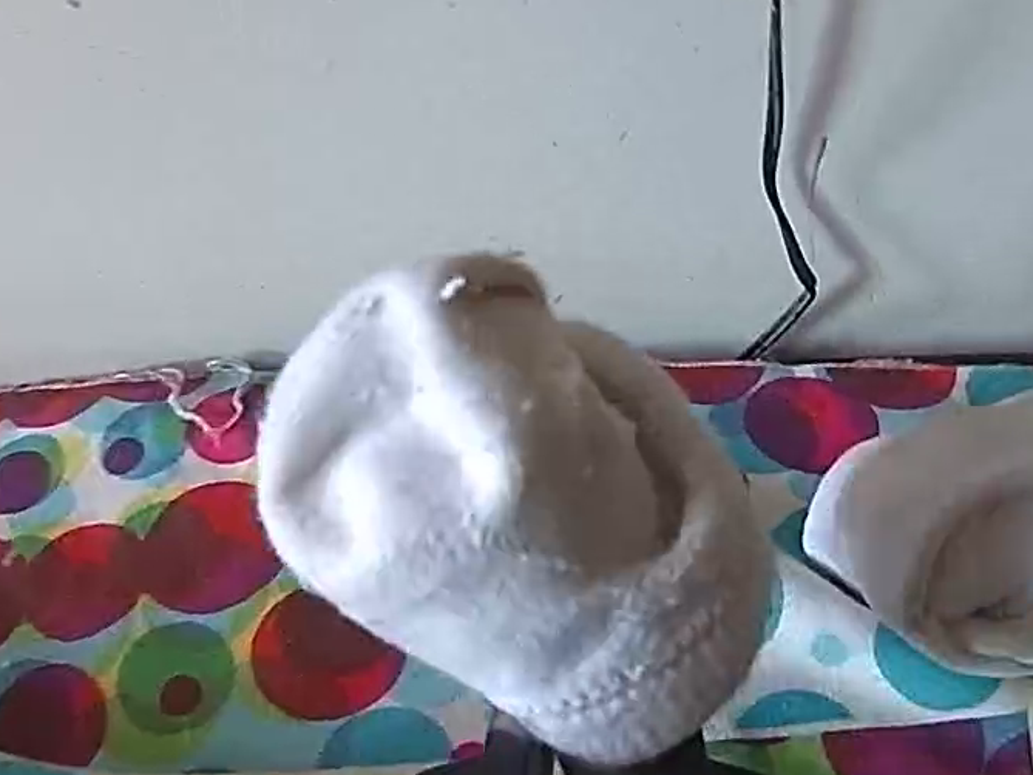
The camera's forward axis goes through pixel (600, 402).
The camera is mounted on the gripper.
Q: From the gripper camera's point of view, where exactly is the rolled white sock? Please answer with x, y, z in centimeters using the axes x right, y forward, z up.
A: (-0.7, 8.1, -0.7)
